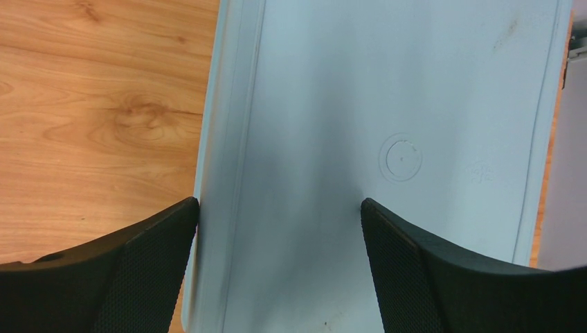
quick check: pixel x=44, y=211 or pixel x=214, y=286 closer to cam? Format: JSON
Answer: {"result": "pixel x=214, y=286"}
Under 24 cm from the camera, pixel x=486, y=94? Format: JSON
Answer: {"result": true}
What's the z-distance of pixel x=259, y=161 from the camera (cm)? Format: JSON
Answer: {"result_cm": 13.5}
How much further away from here is pixel x=561, y=232 than pixel x=41, y=209 (cm)? Format: JSON
Answer: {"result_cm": 13.4}
how far is pixel x=214, y=286 from pixel x=486, y=94 in real life
(Unit: cm) Format: JSON
Answer: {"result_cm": 17.1}
What's the distance from my viewpoint to pixel x=320, y=125 (cm)? Format: JSON
Answer: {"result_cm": 14.1}
